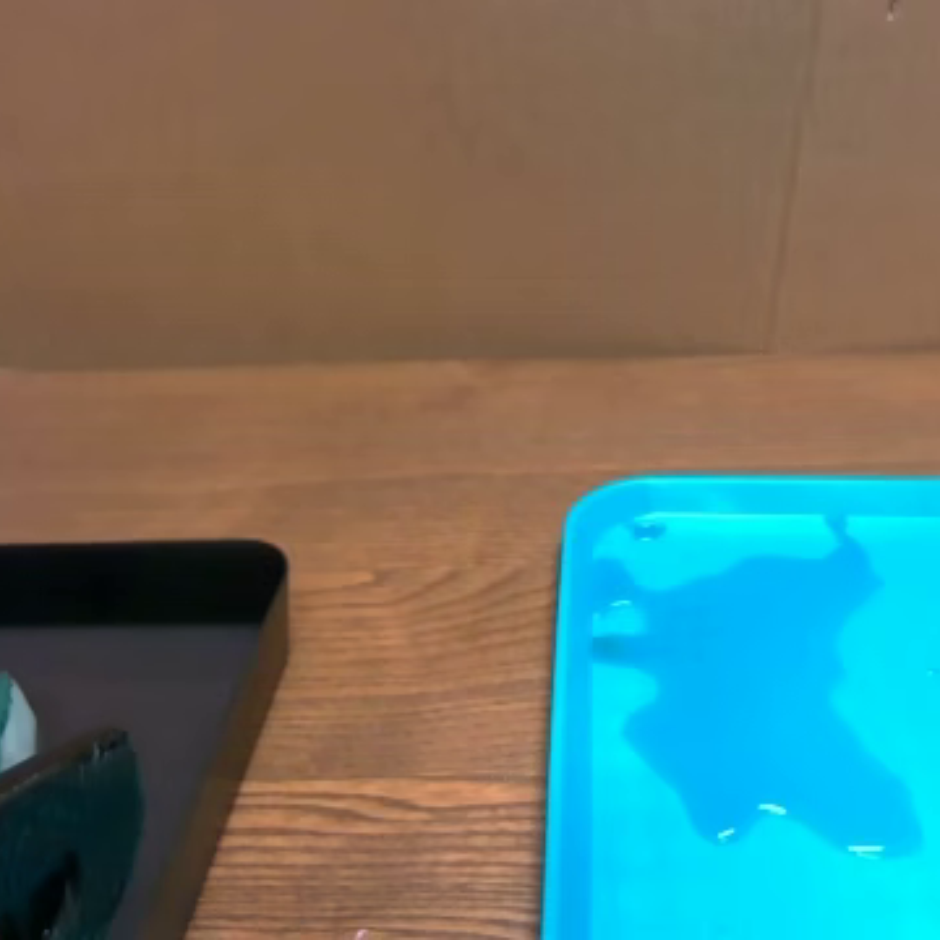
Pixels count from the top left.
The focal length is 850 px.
The black tray at (x=137, y=630): still ahead of the fingertips after they advance 50 cm in the direction they face? Return a boolean.
false
Measure the gap from the fingertips to the turquoise tray at (x=821, y=627). Reply in plain English.
Straight-line range from the fingertips to the turquoise tray at (x=821, y=627): 28.3 cm.
Should the jaws be shifted right to match up with the black tray at (x=137, y=630)? Return a boolean.
false
